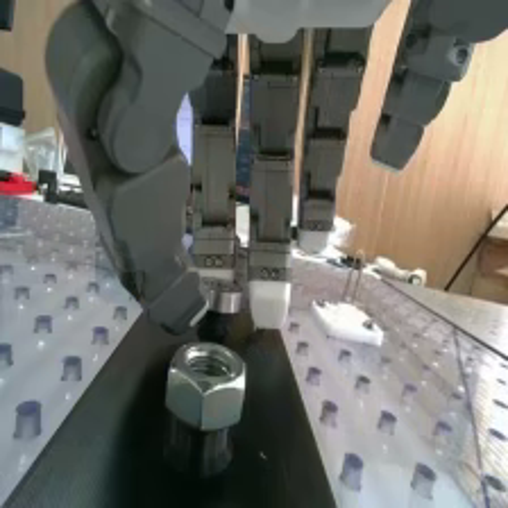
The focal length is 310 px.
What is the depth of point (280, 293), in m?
0.145
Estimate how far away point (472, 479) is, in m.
0.103
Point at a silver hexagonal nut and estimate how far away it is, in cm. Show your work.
Location: (205, 388)
Edges: (166, 386), (243, 386)
Apparent size = 243 − 166 = 77 px
Actual size ≈ 1.8 cm
Distance = focal length × actual size ÷ apparent size = 310 × 1.8 ÷ 77 = 7.2 cm
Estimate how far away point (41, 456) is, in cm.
6.7
